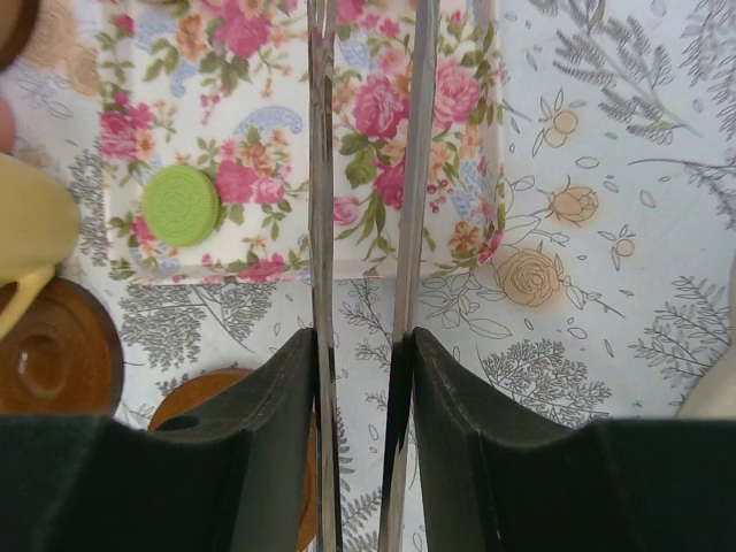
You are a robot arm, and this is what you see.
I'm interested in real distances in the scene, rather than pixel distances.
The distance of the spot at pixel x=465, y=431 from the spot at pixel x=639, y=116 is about 7.7in.
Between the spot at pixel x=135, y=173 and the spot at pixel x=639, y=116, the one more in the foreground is the spot at pixel x=639, y=116.
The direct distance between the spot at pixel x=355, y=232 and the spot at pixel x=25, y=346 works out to 8.6in.
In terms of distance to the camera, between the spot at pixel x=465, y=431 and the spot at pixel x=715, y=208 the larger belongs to the spot at pixel x=715, y=208.
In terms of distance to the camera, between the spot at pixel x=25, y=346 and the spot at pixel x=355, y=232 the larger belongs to the spot at pixel x=25, y=346.
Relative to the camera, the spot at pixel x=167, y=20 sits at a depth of 9.9in.
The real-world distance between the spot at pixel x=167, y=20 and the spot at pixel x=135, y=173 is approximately 3.5in.
